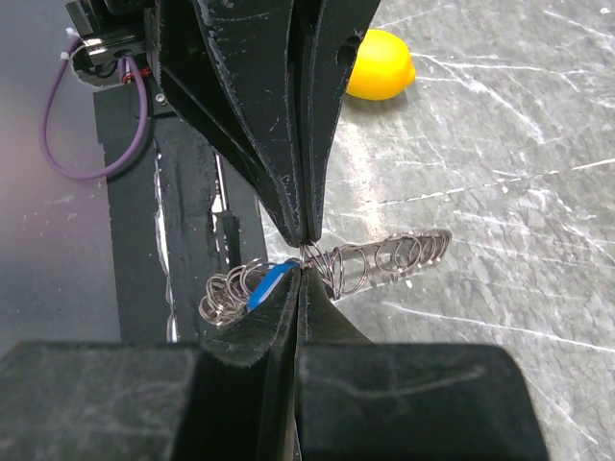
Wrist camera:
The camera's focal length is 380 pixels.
Depth reading at the surface at (x=589, y=249), in m? Just the number. 0.374
quick q: the surface at (x=476, y=68) farther from cam than the surface at (x=313, y=85)? Reply YES or NO. YES
Depth comparison between the surface at (x=514, y=234) and the surface at (x=213, y=126): which is farther? surface at (x=514, y=234)
